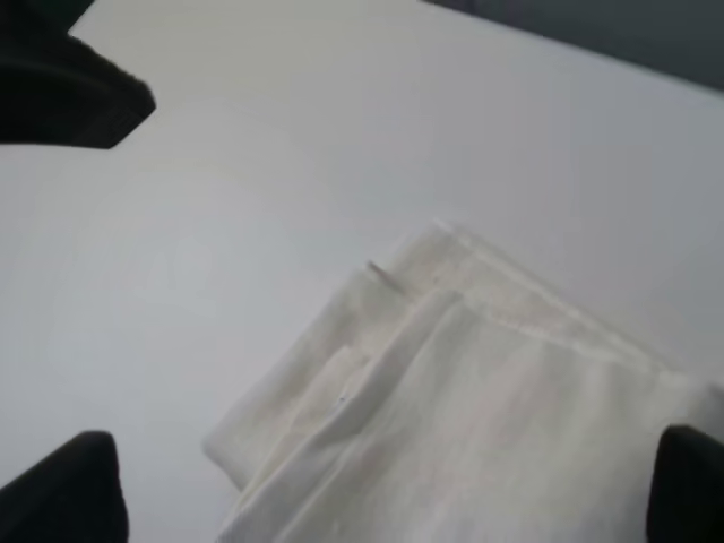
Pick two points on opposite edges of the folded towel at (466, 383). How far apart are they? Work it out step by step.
Actual size ≈ 22.8 cm
Edge pixels: (258, 383), (705, 383)
Apparent size = 705 - 258 = 447 px
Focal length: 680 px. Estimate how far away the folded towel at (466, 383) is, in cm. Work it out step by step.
Depth = focal length * actual size / apparent size = 680 * 22.8 / 447 = 34.7 cm
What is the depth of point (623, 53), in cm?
48.2
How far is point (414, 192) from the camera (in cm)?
42.2
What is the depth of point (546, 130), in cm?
40.9
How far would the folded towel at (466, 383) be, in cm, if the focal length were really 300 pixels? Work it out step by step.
Depth = focal length * actual size / apparent size = 300 * 22.8 / 447 = 15.3 cm
